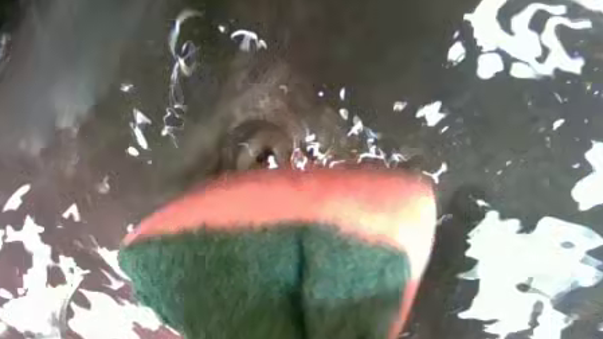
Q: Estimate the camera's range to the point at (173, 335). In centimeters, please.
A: 9.2
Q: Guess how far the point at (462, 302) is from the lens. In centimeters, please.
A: 8.6
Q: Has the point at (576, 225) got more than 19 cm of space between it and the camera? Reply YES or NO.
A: NO
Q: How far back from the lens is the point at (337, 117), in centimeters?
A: 7.9
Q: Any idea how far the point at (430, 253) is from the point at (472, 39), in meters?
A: 0.040
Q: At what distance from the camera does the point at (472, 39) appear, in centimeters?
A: 8.0
